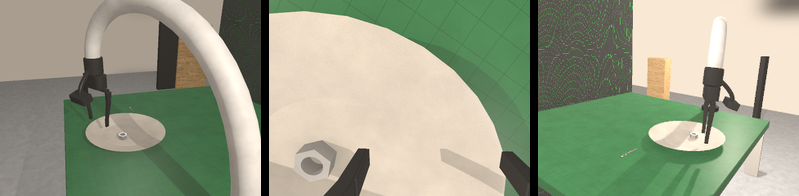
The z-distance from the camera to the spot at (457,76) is one hundred nineteen millimetres.
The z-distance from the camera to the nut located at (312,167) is one hundred sixty millimetres.
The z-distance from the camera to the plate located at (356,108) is one hundred forty-eight millimetres.
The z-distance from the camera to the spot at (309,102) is one hundred forty-nine millimetres.
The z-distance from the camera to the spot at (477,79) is one hundred forty-one millimetres.
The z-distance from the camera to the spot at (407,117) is one hundred forty-six millimetres.
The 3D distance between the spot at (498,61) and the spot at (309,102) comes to one hundred forty millimetres.
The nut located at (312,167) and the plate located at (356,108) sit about sixty-one millimetres from each other.
